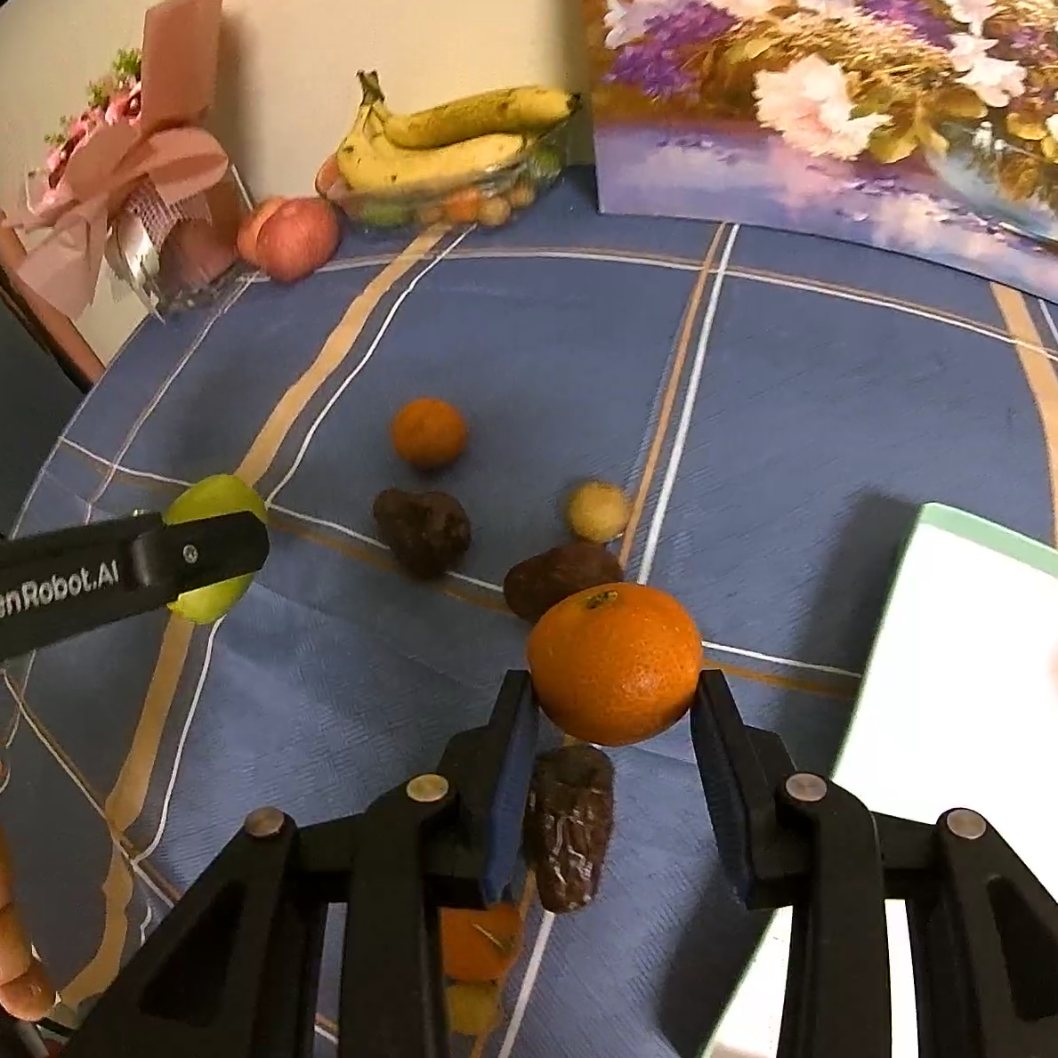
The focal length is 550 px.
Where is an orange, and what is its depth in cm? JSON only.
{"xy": [613, 655], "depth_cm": 9.9}
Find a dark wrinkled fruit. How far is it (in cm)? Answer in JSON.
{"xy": [425, 530], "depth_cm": 20.7}
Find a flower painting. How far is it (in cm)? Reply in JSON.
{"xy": [856, 125], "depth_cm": 24.0}
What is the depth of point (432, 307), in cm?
31.1
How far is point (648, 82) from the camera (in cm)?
26.0
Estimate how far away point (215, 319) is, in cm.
37.3
